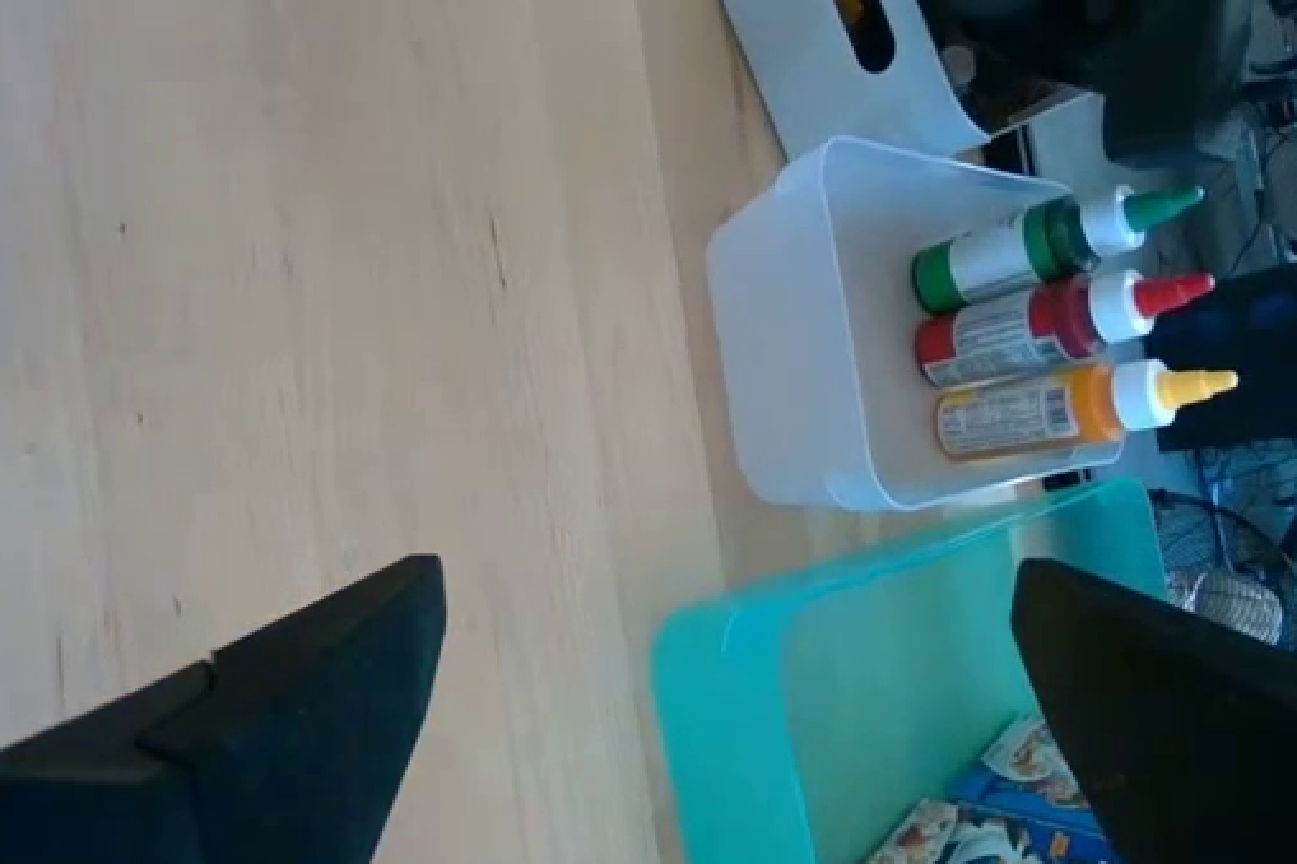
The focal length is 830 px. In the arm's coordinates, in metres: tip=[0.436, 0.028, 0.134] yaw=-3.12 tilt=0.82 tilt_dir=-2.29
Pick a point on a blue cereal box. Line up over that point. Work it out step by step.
Blue cereal box: pixel (1017, 781)
Where the gripper would land: (383, 610)
Gap right in the image ≈ 0.269 m
Gap up in the image ≈ -0.069 m
Image right, in the arm's axes = (cos(yaw), sin(yaw)) = (cos(-3.12), sin(-3.12)) = (-1.000, -0.022)
Image up, in the arm's axes = (-sin(yaw), cos(yaw)) = (0.022, -1.000)
Move = gap right * image right + gap up * image up = 0.269 * (-1.000, -0.022) + (-0.069) * (0.022, -1.000) = (-0.271, 0.063) m
New position = tip + move = (0.436, 0.028) + (-0.271, 0.063) = (0.165, 0.091) m
Length of the move = sqrt((-0.271)^2 + 0.063^2) = 0.278 m
Lined up before the move (within 0.02 m)? 0.278 >= 0.02, so no
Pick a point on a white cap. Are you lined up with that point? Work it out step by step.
White cap: pixel (1114, 309)
Where the gripper would land: (383, 610)
Gap right in the image ≈ 0.251 m
Gap up in the image ≈ 0.118 m
Image right, in the arm's axes = (cos(yaw), sin(yaw)) = (cos(-3.12), sin(-3.12)) = (-1.000, -0.022)
Image up, in the arm's axes = (-sin(yaw), cos(yaw)) = (0.022, -1.000)
Move = gap right * image right + gap up * image up = 0.251 * (-1.000, -0.022) + 0.118 * (0.022, -1.000) = (-0.248, -0.124) m
New position = tip + move = (0.436, 0.028) + (-0.248, -0.124) = (0.188, -0.096) m
Length of the move = sqrt((-0.248)^2 + (-0.124)^2) = 0.277 m
Lined up (within 0.02 m)? 0.277 >= 0.02, so no
